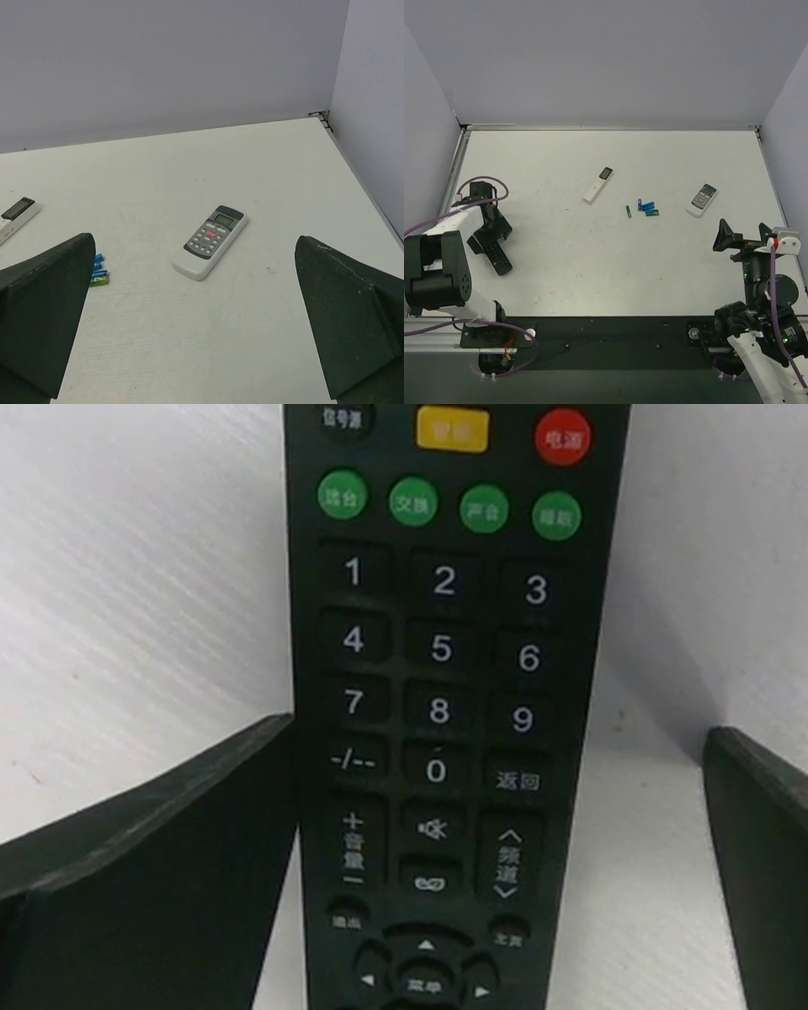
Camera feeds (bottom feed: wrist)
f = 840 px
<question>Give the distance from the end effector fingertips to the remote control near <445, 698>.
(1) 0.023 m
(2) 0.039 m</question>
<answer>(1)</answer>
